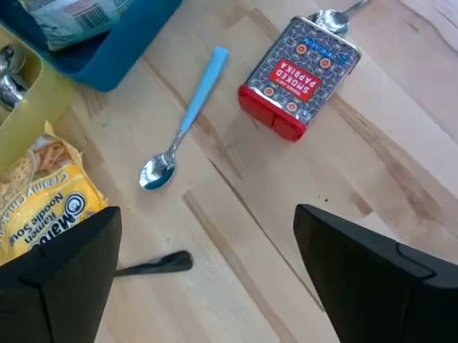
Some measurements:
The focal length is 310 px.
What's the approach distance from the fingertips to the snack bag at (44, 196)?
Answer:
The snack bag at (44, 196): 16.8 centimetres.
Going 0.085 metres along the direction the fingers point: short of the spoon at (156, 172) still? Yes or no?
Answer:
yes
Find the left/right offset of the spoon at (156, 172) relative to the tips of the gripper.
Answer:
It's 3.9 centimetres left.
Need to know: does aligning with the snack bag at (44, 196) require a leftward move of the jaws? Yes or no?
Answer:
yes
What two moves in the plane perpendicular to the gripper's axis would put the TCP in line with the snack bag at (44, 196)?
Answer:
Shift 14.4 centimetres left and 7.1 centimetres down.
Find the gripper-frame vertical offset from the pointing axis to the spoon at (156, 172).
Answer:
Move the gripper 5.2 centimetres down.
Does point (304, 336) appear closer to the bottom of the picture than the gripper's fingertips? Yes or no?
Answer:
Yes.
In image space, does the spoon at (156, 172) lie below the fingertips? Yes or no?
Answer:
No.
